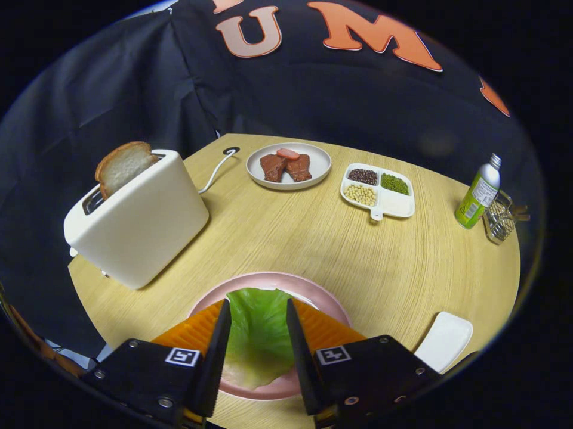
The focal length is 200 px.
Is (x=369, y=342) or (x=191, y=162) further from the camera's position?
(x=191, y=162)

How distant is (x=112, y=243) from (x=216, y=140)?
26.31 inches

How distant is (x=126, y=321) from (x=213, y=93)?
110.8 cm

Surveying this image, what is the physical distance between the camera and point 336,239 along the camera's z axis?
31.4 cm

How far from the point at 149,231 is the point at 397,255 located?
382mm

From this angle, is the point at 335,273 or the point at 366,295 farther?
the point at 335,273

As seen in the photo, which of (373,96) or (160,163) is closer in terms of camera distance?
(160,163)

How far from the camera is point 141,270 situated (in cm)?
23.1

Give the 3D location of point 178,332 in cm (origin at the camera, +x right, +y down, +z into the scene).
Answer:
(-5.7, 7.6, 7.7)

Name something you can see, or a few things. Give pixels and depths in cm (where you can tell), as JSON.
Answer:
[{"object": "green bottle", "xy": [477, 193]}, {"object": "pink plate", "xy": [316, 292], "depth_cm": 21.8}, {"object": "empty white tray", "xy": [444, 341]}, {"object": "white toaster", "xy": [139, 224], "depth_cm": 21.0}, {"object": "round wooden table", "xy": [289, 238], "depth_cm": 32.2}, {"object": "green lettuce leaf", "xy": [259, 333]}]

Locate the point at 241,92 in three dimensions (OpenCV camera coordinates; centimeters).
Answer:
(-18.4, -66.7, 73.4)

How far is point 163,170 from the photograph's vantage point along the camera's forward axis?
221 millimetres

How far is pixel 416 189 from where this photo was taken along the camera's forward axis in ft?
1.308

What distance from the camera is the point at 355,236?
0.316m

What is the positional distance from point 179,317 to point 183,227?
167mm

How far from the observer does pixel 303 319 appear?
0.107m

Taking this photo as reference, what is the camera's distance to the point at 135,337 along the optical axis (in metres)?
0.176

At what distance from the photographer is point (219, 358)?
0.069 metres
